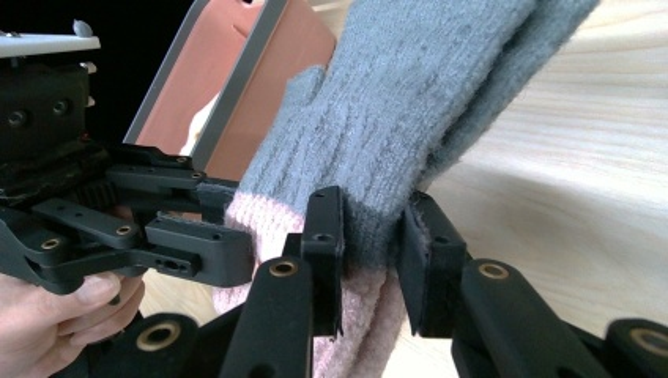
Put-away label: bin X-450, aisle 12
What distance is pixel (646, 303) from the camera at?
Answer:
14.5 centimeters.
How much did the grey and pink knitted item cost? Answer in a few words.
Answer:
Can't tell from the photo
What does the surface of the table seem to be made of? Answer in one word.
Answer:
Wood
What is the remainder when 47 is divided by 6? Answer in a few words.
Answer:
The remainder is 5
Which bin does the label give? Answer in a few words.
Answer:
Bin X-450
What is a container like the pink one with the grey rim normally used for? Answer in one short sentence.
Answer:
It is used to hold or store things.
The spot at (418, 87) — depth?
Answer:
9.5 centimeters.
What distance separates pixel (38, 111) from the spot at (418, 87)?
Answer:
16.7 centimeters.
